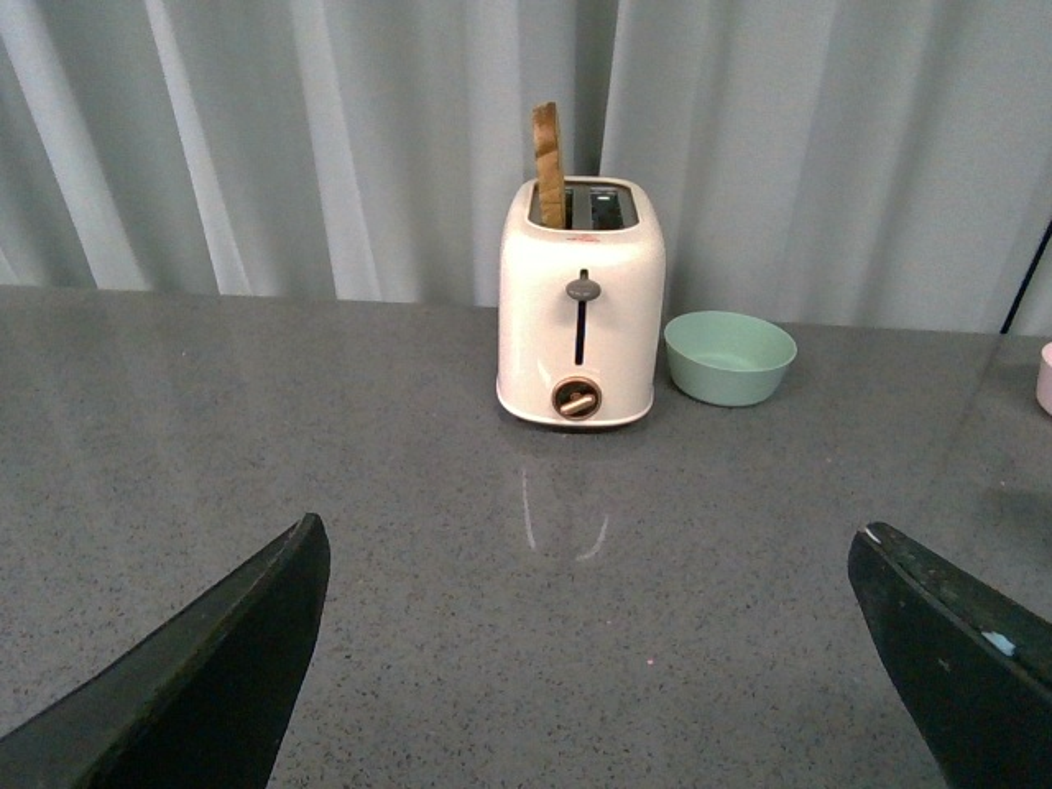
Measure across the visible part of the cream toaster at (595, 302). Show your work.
True size ≈ 12.4 cm
Edges: (498, 299), (661, 305)
Size in pixels = √((661 - 498)² + (305 - 299)²) = 163 px
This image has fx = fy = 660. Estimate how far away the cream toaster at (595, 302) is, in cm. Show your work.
Depth = focal length · true size / size in pixels = 660 · 12.4 / 163 = 50.2 cm
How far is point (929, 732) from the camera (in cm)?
8.3
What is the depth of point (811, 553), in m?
0.440
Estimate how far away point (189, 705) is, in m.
0.066
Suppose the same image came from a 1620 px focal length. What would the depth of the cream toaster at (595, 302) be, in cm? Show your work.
Depth = focal length · true size / size in pixels = 1620 · 12.4 / 163 = 123.2 cm
